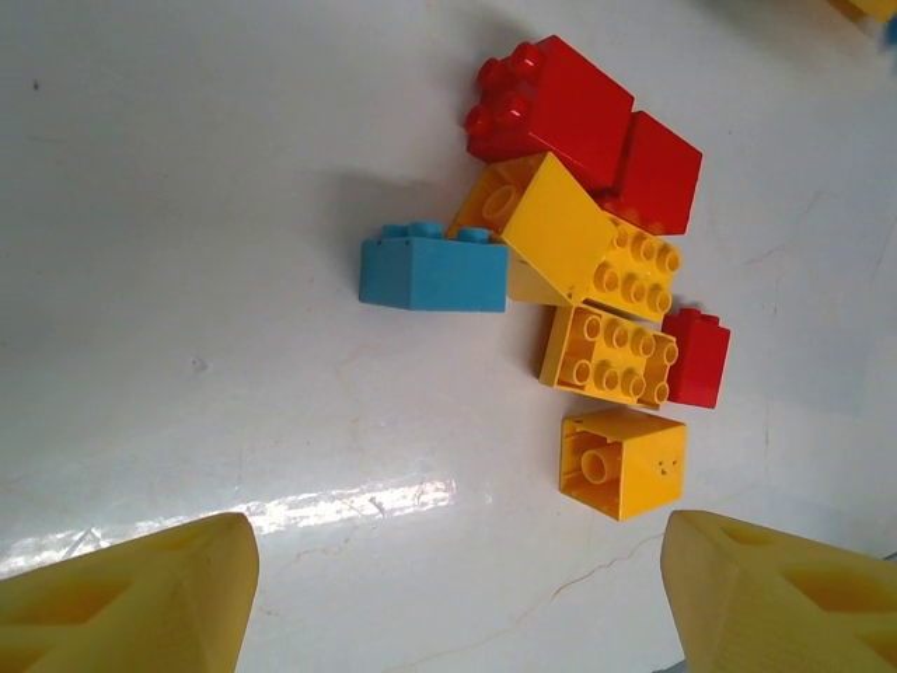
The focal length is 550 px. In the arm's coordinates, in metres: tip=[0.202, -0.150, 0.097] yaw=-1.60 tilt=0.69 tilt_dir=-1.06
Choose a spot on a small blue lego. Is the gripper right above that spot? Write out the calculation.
Small blue lego: at (415, 269)
Where the gripper would land: (293, 429)
Gap right in the picture ≈ 0.024 m
Gap up in the picture ≈ 0.046 m
Picture right, in the arm's axes = (cos(yaw), sin(yaw)) = (cos(-1.60), sin(-1.60)) = (-0.029, -1.000)
Picture up, in the arm's axes = (-sin(yaw), cos(yaw)) = (1.000, -0.029)
Move = gap right · picture right + gap up · picture up = 0.024 · (-0.029, -1.000) + 0.046 · (1.000, -0.029) = (0.045, -0.025) m
Goal = tip + move = (0.202, -0.150) + (0.045, -0.025) = (0.247, -0.175) m
Distance to move = √(0.045² + (-0.025)²) = 0.051 m
Lined up (within 0.02 m)? 0.051 ≥ 0.02, so no
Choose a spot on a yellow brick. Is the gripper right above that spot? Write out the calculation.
Yellow brick: at (621, 454)
Where the gripper would land: (293, 429)
Gap right in the picture ≈ 0.110 m
Gap up in the picture ≈ -0.022 m
Picture right, in the arm's axes = (cos(yaw), sin(yaw)) = (cos(-1.60), sin(-1.60)) = (-0.029, -1.000)
Picture up, in the arm's axes = (-sin(yaw), cos(yaw)) = (1.000, -0.029)
Move = gap right · picture right + gap up · picture up = 0.110 · (-0.029, -1.000) + (-0.022) · (1.000, -0.029) = (-0.025, -0.109) m
Goal = tip + move = (0.202, -0.150) + (-0.025, -0.109) = (0.177, -0.259) m
Distance to move = √((-0.025)² + (-0.109)²) = 0.112 m
Lined up (within 0.02 m)? 0.112 ≥ 0.02, so no
